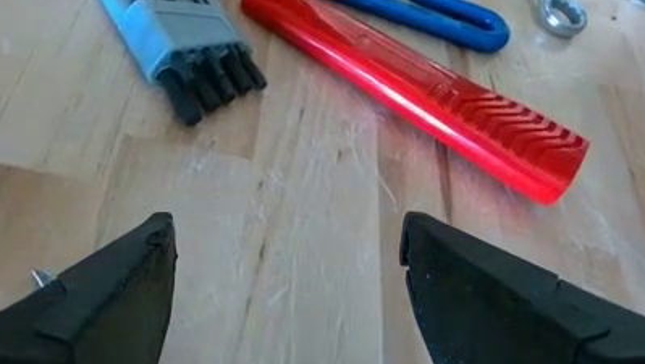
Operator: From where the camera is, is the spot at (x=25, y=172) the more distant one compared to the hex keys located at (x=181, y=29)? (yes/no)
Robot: no
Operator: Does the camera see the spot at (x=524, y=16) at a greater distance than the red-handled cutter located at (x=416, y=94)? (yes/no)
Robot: yes
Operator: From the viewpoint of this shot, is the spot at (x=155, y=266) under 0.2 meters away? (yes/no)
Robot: yes
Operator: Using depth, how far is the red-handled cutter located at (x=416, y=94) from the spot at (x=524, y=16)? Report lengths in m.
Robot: My estimate is 0.108 meters.
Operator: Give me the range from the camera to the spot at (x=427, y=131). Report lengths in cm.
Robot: It's 19.8 centimeters away.
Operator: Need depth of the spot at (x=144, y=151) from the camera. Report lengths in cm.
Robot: That's 16.4 centimeters.
